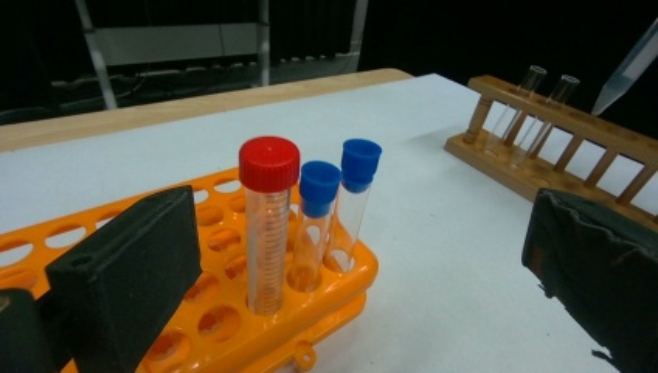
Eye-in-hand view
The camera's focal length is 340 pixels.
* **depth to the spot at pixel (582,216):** 7 cm
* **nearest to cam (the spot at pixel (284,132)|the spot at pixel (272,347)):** the spot at pixel (272,347)
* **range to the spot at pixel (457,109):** 50 cm
